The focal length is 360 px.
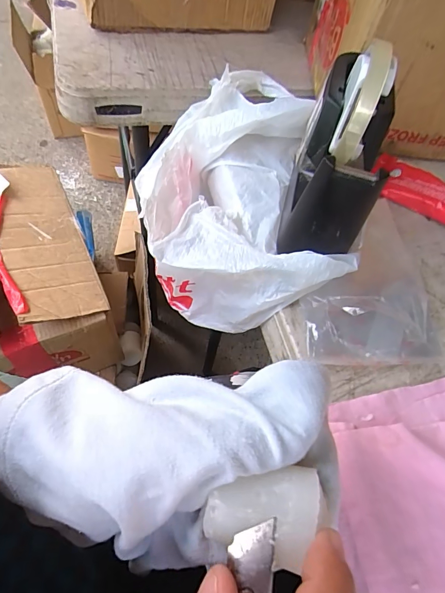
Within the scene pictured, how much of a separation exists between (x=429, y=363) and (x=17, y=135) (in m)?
1.741

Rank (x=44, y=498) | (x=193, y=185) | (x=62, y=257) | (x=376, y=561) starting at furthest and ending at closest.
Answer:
(x=62, y=257) → (x=193, y=185) → (x=376, y=561) → (x=44, y=498)

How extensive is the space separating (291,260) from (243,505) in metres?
0.182

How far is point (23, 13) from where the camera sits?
6.500 ft

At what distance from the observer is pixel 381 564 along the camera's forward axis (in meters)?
0.211

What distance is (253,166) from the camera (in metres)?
0.374

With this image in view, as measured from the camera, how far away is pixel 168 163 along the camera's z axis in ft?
1.141

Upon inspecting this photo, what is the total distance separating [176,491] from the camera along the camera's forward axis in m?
0.138

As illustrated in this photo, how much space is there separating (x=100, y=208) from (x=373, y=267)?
1.193 metres

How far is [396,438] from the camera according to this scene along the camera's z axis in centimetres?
24.1

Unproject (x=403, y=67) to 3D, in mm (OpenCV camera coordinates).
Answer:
(170, -215, 334)

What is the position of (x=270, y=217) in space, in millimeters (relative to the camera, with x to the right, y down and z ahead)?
(46, -76, 340)

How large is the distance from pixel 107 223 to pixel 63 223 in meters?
0.656

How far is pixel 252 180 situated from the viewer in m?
0.361

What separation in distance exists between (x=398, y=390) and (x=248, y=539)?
0.596 ft

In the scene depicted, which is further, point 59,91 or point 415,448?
point 59,91

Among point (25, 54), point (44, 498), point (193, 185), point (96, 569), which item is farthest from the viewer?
point (25, 54)

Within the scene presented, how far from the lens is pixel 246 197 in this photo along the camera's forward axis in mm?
352

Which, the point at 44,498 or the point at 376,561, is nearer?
the point at 44,498

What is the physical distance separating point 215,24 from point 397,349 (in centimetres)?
51.8

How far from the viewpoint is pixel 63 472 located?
151 mm

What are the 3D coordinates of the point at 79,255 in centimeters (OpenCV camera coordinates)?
(-24.6, -7.0, 61.2)
